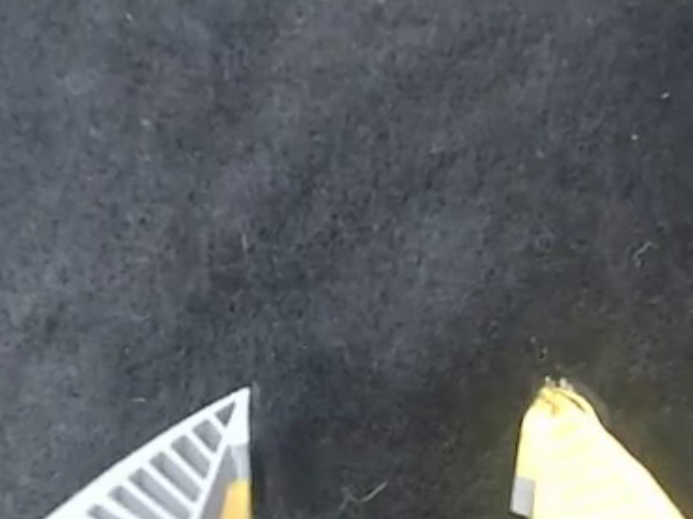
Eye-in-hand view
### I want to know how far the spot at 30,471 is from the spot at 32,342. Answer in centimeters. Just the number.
2.1

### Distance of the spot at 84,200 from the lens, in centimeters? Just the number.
12.9

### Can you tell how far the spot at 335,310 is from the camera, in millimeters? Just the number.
131

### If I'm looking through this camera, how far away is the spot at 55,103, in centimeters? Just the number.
12.8

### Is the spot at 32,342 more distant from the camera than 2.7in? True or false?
True.

